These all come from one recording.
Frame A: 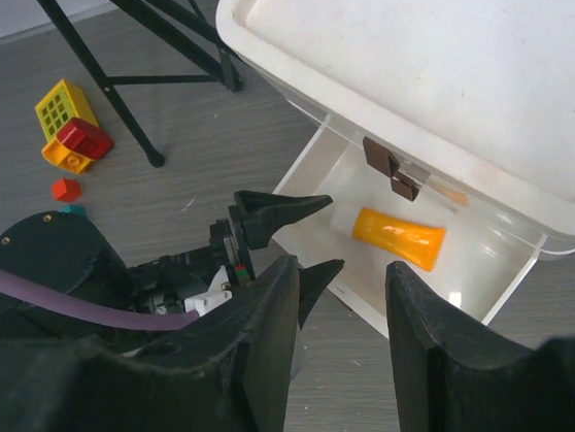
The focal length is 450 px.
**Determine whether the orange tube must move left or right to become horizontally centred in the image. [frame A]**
left

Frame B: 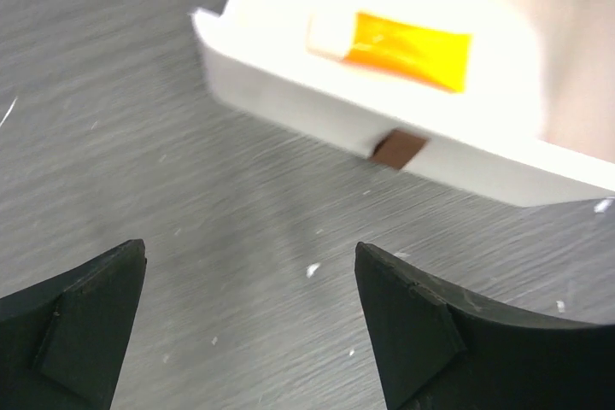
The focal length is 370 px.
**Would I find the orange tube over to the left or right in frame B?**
right

